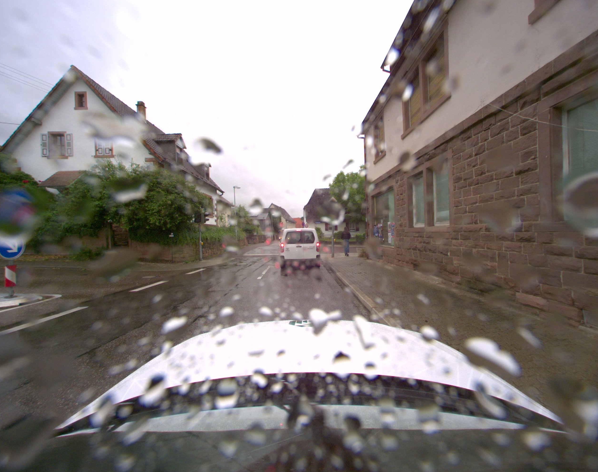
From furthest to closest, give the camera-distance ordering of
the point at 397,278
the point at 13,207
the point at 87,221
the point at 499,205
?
the point at 13,207 > the point at 87,221 > the point at 397,278 > the point at 499,205

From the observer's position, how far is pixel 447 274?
550 centimetres

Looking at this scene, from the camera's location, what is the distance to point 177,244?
1325 cm

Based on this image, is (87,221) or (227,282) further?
(87,221)

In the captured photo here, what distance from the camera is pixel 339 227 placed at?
38516 mm

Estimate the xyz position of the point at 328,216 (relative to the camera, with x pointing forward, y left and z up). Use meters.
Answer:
(14.54, -1.87, 1.25)

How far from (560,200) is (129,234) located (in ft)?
54.0

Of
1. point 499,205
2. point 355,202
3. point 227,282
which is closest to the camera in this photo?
point 499,205

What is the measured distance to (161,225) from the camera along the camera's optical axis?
1139 cm

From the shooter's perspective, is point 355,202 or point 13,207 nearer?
point 13,207

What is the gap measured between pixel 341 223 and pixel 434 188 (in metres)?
32.4

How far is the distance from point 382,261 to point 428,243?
363cm

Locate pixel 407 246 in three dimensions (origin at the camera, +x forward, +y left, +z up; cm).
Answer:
(743, -356, -33)

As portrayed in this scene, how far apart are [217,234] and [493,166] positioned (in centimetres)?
1743

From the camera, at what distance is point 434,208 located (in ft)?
20.9

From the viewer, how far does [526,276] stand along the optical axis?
3575 mm

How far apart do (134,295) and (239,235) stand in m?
12.4

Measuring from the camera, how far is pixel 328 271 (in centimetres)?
953

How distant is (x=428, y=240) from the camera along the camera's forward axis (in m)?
6.30

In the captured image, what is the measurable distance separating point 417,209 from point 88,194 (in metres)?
14.4

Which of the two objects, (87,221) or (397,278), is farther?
(87,221)

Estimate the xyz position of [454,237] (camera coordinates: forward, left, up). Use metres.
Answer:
(5.20, -3.58, -0.03)

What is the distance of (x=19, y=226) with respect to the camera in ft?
39.6
